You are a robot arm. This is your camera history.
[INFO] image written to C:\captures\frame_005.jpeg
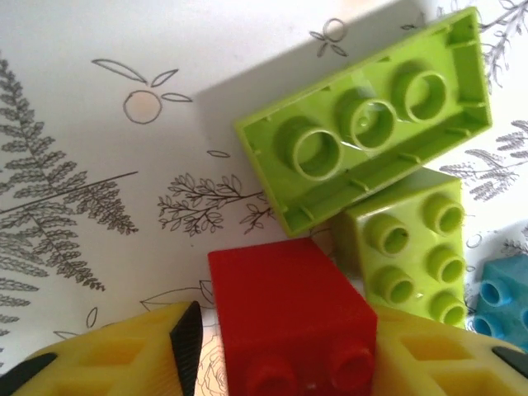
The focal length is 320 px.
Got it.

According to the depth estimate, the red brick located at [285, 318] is 6.5cm from the camera.
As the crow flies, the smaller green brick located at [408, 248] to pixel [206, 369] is 7.5cm.
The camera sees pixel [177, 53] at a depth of 7.5cm.
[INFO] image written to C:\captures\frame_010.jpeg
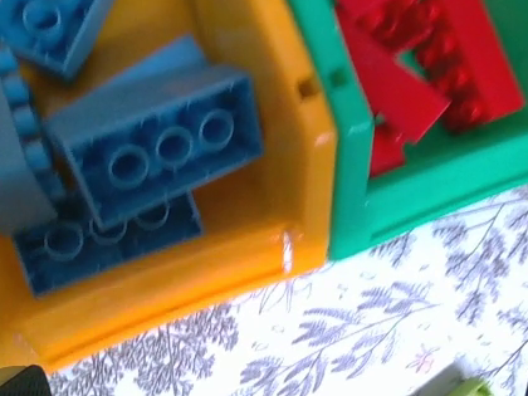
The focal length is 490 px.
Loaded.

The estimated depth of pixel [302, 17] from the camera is 14.6cm.
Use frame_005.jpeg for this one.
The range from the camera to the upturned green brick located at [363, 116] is 8.2cm.
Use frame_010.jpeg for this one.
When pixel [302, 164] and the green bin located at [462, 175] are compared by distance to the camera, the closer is pixel [302, 164].
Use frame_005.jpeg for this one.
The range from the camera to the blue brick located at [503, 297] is 11.3cm.
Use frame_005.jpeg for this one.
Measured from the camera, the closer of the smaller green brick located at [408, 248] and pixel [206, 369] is the smaller green brick located at [408, 248].
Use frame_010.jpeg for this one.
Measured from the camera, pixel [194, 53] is 18.3cm away.
